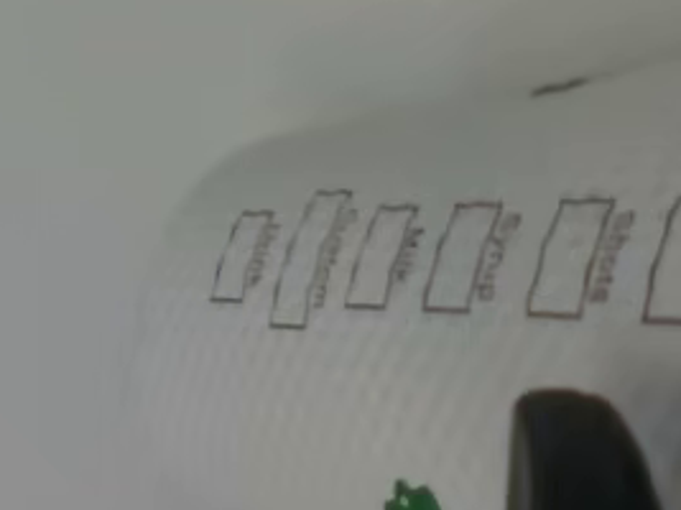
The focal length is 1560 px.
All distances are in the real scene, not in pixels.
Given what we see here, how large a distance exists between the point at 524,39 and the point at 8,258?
0.130 m

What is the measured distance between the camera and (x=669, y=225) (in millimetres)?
152

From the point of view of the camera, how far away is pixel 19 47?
1.056 ft

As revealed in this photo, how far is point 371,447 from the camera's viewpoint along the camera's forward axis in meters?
0.183

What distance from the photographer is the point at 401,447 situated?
17.8 cm

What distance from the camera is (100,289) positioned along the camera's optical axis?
0.308m

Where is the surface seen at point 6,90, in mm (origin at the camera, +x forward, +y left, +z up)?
(325, 70, 35)

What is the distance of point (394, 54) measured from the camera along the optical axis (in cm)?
26.4

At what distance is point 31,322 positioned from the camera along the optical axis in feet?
1.050

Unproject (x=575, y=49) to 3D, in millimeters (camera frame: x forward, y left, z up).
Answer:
(243, -36, 32)

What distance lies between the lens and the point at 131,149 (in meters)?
0.302

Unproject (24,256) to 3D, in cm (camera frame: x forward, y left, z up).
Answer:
(32.2, 6.6, 0.0)

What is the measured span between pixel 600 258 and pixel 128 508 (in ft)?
0.550

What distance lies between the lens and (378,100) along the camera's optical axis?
0.265 meters
